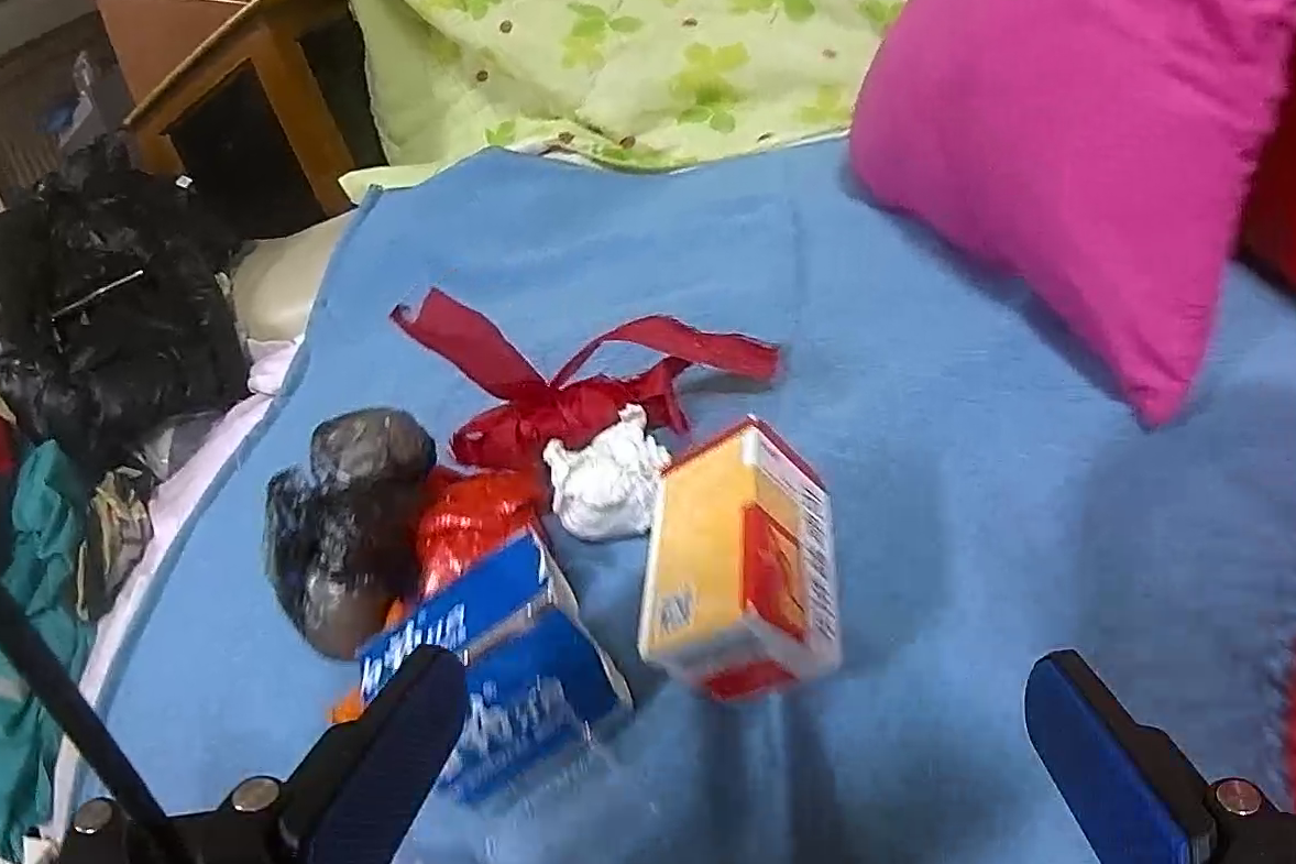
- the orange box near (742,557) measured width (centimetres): 6.6
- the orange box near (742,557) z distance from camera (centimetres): 19.8
